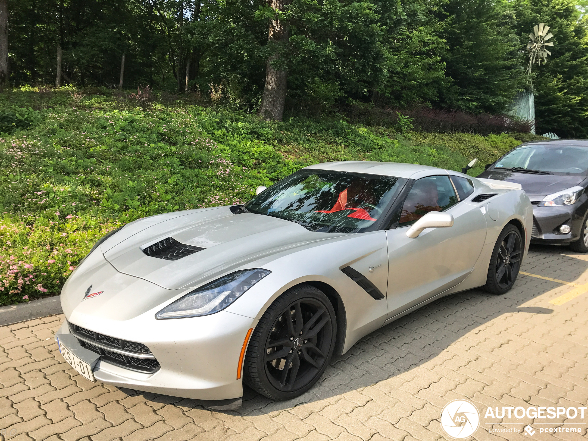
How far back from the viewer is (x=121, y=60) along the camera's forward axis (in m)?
20.8

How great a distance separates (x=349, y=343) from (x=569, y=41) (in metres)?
39.9

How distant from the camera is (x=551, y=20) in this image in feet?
108

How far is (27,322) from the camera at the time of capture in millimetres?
3576

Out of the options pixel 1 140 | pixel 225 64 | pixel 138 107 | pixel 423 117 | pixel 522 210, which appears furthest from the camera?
pixel 423 117

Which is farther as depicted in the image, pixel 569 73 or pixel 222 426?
pixel 569 73

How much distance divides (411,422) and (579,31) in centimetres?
4248

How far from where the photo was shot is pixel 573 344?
11.8 ft

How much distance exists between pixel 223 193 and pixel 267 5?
7.66 meters

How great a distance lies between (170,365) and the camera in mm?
2211

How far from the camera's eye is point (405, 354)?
3.27 meters

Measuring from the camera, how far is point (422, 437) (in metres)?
2.36

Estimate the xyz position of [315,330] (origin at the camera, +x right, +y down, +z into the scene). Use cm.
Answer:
(14, 70, 266)

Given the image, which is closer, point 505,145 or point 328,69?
point 328,69

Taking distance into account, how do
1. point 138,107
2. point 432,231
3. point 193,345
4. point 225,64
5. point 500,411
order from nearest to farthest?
point 193,345
point 500,411
point 432,231
point 138,107
point 225,64

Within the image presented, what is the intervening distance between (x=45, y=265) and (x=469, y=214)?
4036 millimetres

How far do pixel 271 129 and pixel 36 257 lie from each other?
821 centimetres

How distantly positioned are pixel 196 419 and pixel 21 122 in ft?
27.0

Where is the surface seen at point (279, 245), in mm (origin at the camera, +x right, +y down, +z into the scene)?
(-102, 172, 2840)

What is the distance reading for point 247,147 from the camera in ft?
32.2

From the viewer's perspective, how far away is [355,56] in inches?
470

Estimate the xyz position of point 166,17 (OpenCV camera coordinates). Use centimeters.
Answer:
(-766, -1219, 2514)

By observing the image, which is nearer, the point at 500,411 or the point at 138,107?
the point at 500,411
